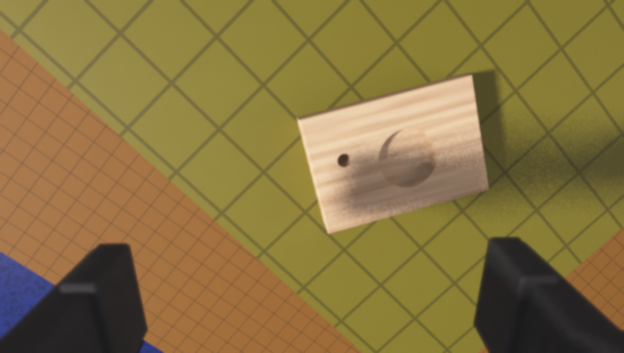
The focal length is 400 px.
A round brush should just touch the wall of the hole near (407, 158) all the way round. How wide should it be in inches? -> around 0.9 in
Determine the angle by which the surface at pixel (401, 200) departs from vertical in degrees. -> around 90 deg
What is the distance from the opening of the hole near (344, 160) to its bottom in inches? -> around 0.3 in
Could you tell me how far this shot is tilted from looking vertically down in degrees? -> around 14 deg
